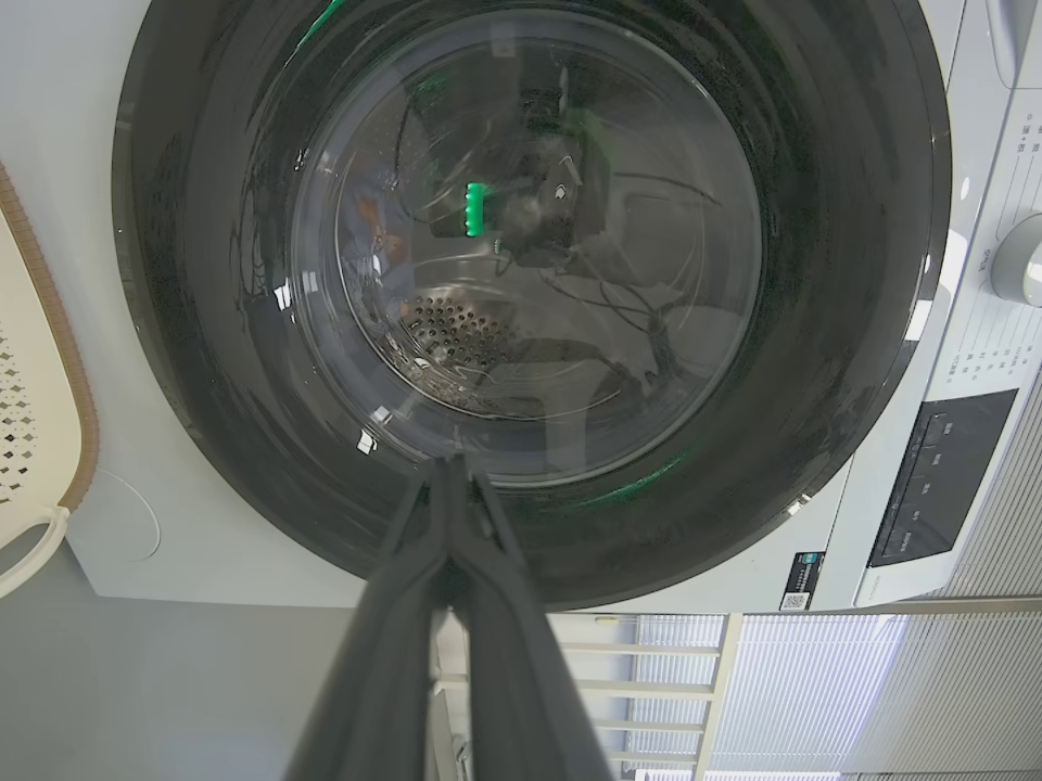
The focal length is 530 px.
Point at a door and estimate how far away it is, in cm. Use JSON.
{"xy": [205, 327], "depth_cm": 33.7}
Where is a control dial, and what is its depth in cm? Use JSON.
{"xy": [1039, 258], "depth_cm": 28.5}
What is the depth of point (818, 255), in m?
0.29
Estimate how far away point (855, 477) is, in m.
0.37
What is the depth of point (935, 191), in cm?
25.4
